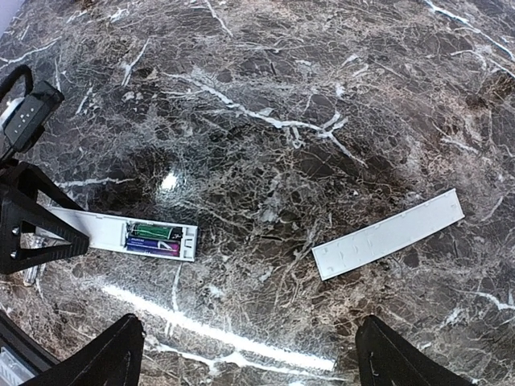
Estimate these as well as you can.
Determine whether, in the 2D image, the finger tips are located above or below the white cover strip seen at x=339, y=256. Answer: The finger tips appear below the white cover strip seen at x=339, y=256 in the 2D image.
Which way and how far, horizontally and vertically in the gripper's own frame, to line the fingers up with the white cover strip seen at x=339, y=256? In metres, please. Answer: The gripper should go 0.07 metres to the right and 0.05 metres down.
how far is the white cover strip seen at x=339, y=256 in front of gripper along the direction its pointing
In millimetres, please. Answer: I'd say 112 millimetres.
